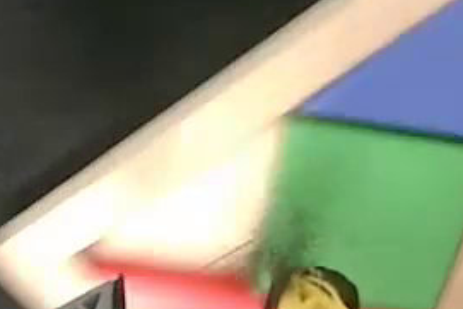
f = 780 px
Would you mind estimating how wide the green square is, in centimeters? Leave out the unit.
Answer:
3.4
